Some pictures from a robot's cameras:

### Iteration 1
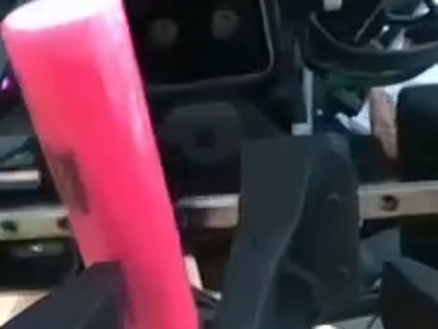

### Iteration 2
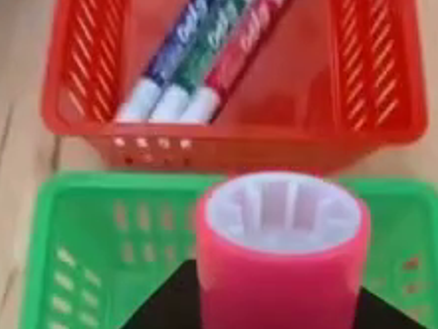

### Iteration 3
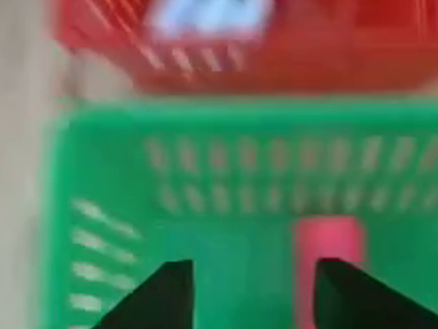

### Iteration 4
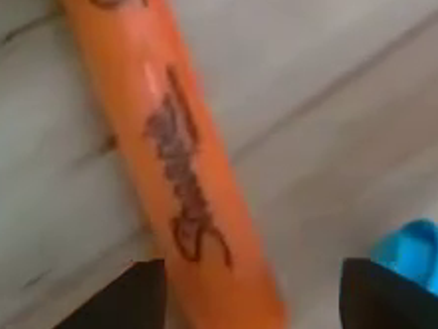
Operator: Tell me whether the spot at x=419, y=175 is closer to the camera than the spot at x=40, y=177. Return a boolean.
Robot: False
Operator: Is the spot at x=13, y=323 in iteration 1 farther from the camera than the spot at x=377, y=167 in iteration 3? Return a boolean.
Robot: False
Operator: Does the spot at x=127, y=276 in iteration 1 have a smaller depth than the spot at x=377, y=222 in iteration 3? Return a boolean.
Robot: True
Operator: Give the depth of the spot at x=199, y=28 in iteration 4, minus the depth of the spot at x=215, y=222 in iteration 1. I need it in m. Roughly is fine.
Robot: -0.06
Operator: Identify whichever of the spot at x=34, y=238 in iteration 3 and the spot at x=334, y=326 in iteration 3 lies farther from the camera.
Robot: spot at x=34, y=238 in iteration 3
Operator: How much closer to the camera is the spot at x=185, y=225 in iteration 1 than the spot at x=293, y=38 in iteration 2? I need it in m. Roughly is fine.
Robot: 0.07
